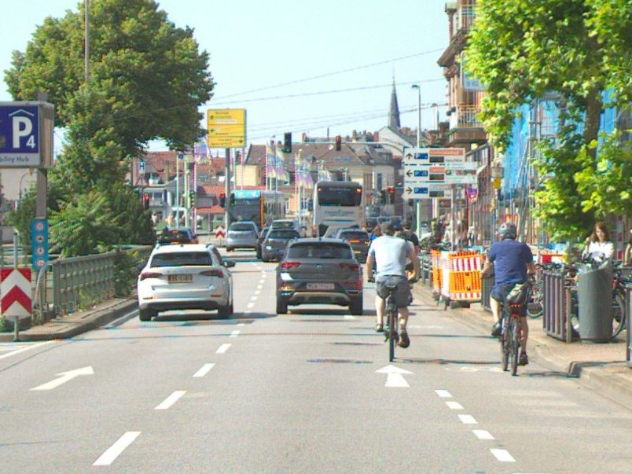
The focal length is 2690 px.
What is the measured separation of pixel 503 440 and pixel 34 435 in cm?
387

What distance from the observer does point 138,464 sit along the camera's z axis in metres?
19.1

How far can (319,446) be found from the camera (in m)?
20.6

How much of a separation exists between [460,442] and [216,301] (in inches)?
1192

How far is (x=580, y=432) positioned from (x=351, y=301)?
3134 cm

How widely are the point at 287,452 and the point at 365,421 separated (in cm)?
381

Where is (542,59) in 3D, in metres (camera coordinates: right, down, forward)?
(3.56, -2.77, 42.24)

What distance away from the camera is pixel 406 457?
64.9 ft

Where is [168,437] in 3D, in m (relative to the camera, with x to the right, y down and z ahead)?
(-1.19, 1.60, 21.62)

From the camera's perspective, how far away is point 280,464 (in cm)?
1887

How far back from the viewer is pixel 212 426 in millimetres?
22893

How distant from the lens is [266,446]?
2055 cm

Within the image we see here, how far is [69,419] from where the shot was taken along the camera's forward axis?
2432 cm

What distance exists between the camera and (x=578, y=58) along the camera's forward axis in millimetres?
40598

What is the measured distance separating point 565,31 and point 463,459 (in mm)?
22238

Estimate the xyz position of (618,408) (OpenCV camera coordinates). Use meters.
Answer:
(2.99, 1.69, 26.59)

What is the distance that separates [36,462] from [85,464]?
1.15 feet

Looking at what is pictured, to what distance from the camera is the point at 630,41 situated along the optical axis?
40190 millimetres
